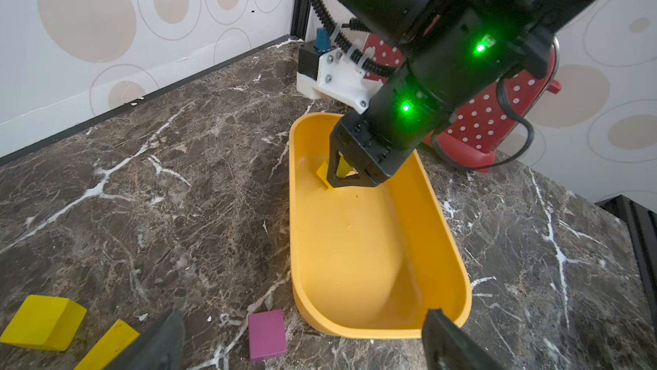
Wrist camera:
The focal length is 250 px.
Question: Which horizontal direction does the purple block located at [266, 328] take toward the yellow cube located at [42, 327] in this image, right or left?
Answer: left

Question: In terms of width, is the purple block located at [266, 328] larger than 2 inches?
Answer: Nope.

